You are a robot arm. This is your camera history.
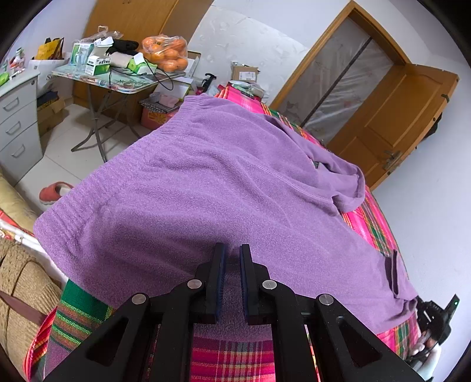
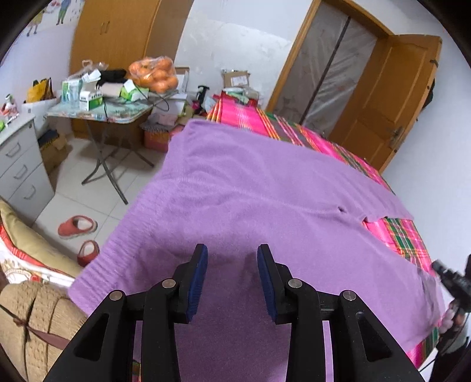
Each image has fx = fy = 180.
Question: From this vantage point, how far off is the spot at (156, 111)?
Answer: roughly 1.267 metres

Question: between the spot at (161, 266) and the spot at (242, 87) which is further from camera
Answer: the spot at (242, 87)

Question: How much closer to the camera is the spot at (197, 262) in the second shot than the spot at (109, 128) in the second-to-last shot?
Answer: 0.939 metres

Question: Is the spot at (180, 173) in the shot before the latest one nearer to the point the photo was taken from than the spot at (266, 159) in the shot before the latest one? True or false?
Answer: true

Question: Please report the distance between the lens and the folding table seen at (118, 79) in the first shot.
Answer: roughly 0.472 metres

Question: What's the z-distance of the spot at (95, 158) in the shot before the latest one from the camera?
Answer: roughly 0.852 metres

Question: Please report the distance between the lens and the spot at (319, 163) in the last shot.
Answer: roughly 0.345 metres

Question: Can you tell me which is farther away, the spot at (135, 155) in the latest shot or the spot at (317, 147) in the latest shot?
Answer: the spot at (135, 155) in the latest shot

